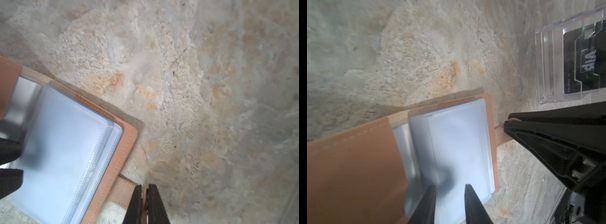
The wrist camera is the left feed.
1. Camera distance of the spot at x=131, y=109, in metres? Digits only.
0.103
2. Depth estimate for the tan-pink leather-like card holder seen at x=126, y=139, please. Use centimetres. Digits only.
10.0
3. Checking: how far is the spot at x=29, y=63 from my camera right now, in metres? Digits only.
0.107
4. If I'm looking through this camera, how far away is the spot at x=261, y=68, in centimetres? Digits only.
9.8
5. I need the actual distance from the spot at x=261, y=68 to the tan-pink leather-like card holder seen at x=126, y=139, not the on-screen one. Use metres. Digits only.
0.113
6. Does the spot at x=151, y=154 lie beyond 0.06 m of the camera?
Yes
